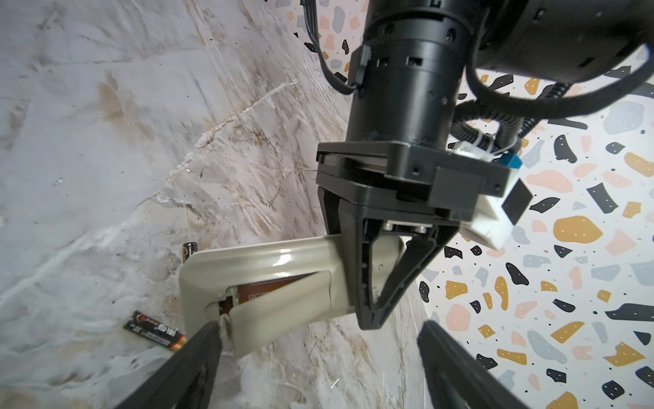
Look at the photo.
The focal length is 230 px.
Measured in 3D, the distance from the spot at pixel x=423, y=151 to the spot at pixel x=349, y=200 is 4.0 cm.
Along the camera's viewing axis, the spot at pixel x=423, y=151 is 8.5 cm out.
The distance from the camera to the spot at pixel x=378, y=251 is 13.9 cm.
The depth of the spot at pixel x=349, y=200 is 11.2 cm.
Straight-line distance, the spot at pixel x=215, y=218 to the spot at pixel x=165, y=375: 16.1 cm.
The camera is separated from the spot at pixel x=165, y=375 by 6.6 cm.
